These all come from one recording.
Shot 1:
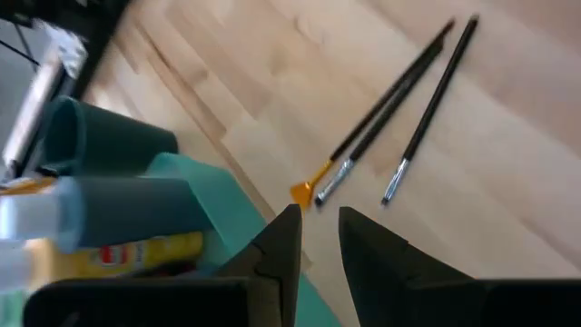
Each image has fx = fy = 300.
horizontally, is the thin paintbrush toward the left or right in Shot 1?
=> right
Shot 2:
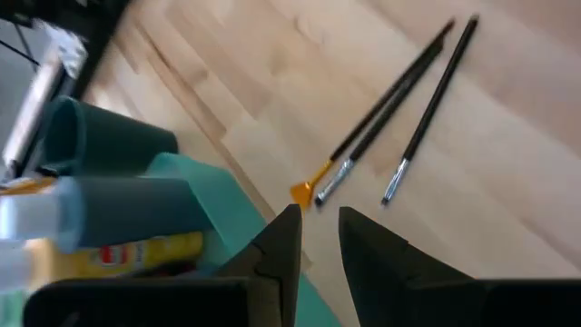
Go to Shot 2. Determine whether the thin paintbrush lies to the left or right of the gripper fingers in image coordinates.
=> right
